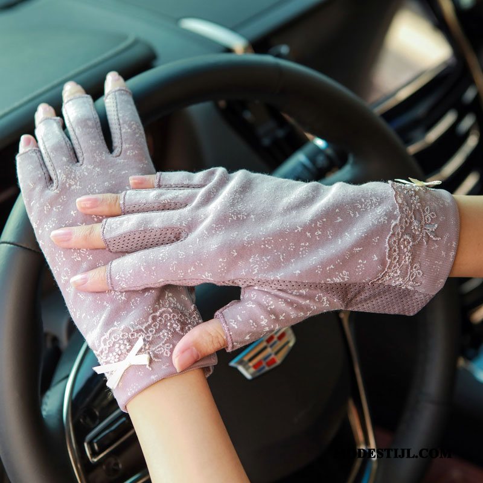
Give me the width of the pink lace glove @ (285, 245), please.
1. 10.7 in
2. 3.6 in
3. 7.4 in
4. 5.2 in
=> 2
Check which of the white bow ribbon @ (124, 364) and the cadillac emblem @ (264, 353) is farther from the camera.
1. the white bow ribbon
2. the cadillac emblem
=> 2
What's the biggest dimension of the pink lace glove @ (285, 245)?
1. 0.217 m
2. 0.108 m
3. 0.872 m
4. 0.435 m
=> 1
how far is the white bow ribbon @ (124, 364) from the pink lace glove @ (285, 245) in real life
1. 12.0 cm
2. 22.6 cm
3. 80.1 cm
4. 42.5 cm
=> 1
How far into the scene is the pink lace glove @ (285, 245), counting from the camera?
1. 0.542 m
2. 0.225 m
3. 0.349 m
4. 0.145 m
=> 1
